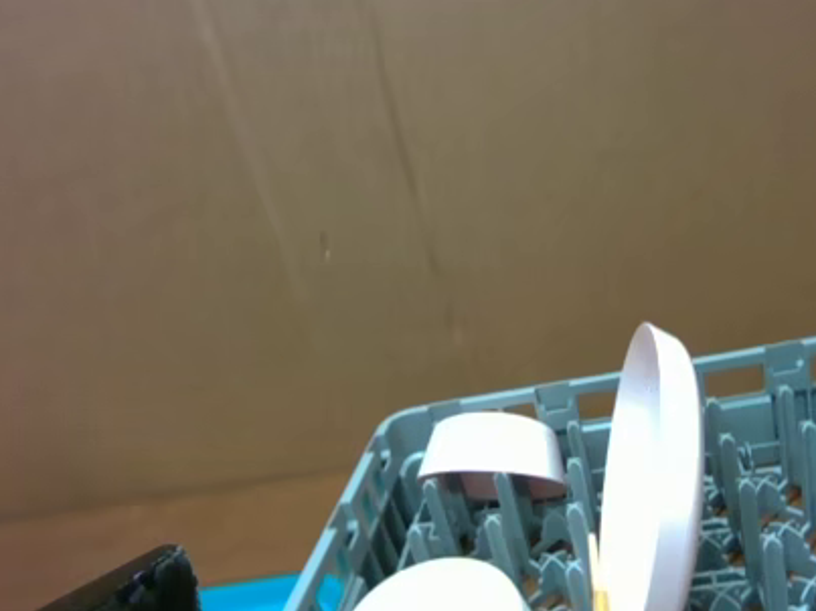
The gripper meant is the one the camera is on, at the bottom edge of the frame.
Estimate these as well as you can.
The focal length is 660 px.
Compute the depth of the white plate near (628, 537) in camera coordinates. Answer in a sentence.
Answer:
The estimated depth of the white plate near (628, 537) from the camera is 0.407 meters.
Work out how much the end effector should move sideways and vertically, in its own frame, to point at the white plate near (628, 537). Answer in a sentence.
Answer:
The sideways and vertical offset from the gripper's axis to the white plate near (628, 537) is 0.073 meters right and 0.204 meters down.
